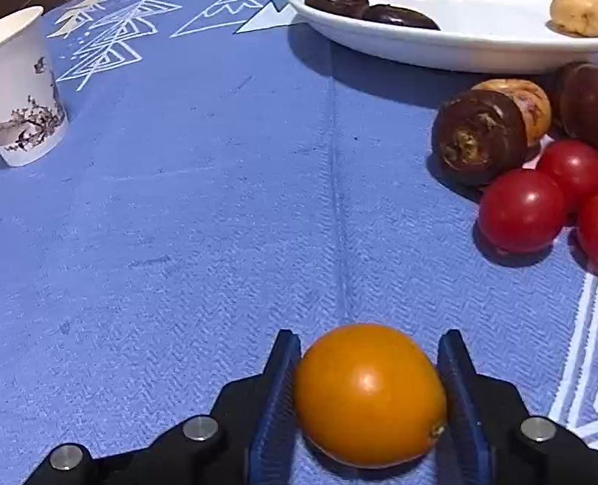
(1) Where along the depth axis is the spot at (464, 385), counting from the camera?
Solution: 9.1 cm
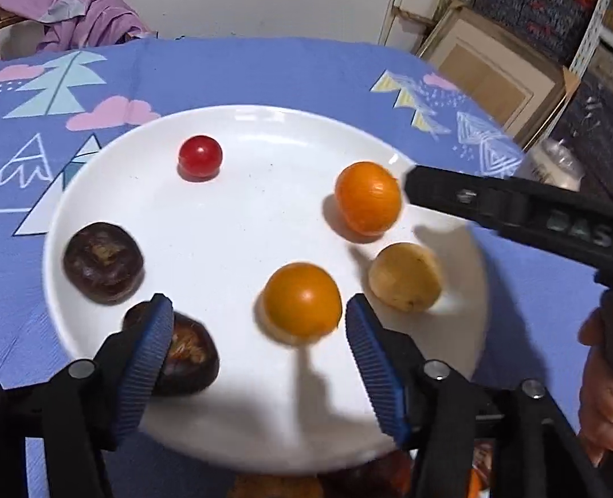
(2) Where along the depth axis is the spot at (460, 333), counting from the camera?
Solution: 17.9 cm
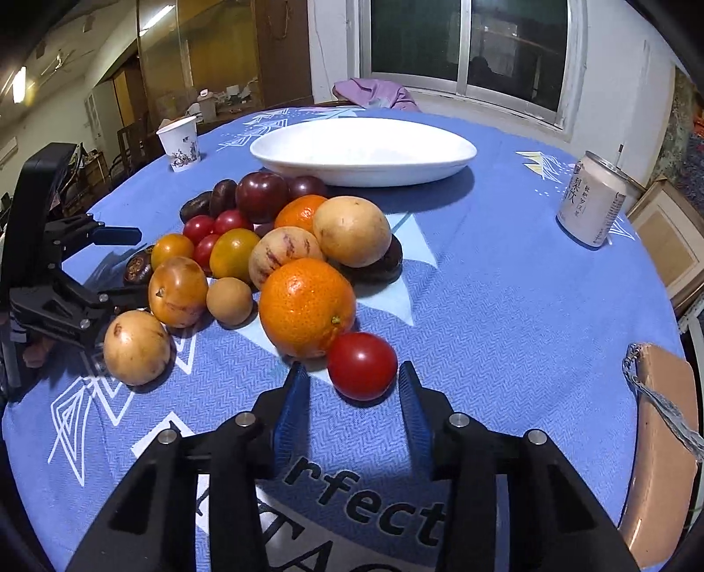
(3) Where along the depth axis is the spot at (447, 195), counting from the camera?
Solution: 24.5 cm
